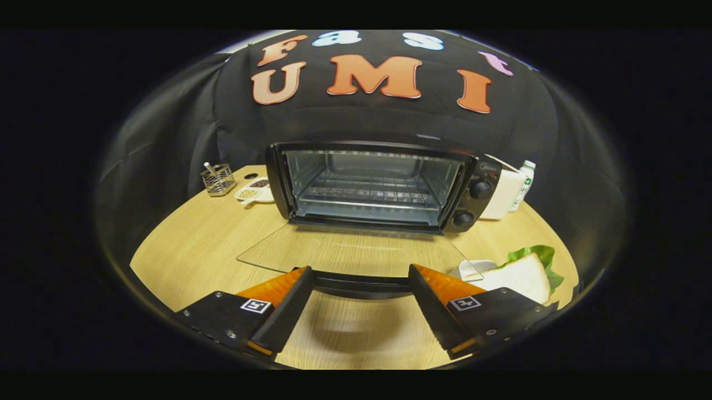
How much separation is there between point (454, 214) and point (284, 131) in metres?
0.873

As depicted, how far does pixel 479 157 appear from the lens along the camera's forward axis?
0.741 ft

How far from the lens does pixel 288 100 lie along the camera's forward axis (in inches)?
27.01

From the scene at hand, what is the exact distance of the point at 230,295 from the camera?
0.235 feet

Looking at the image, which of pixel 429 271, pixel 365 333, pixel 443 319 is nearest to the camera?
pixel 443 319

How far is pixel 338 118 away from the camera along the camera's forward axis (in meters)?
0.729

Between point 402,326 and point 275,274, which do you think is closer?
point 402,326

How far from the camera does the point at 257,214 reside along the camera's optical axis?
1.366ft

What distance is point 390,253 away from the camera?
0.321 meters

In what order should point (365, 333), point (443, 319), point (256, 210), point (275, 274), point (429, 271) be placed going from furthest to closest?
point (256, 210) → point (275, 274) → point (365, 333) → point (429, 271) → point (443, 319)

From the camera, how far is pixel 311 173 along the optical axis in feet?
1.383

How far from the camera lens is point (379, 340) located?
171 millimetres

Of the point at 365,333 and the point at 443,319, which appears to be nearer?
the point at 443,319

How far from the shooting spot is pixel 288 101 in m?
0.689

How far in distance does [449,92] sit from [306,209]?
30.82 inches

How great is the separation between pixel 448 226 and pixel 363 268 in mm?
178

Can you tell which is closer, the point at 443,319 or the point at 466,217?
the point at 443,319

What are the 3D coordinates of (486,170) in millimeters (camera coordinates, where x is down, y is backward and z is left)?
(-67, -230, -198)

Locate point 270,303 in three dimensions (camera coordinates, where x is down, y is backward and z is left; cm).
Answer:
(5.9, -7.6, 4.9)

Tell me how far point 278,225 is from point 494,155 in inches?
37.93

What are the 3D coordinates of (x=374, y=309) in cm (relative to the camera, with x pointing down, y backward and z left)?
(16.5, -21.9, -1.9)

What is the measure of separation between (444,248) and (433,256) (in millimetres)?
40

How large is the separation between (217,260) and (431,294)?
0.374 metres
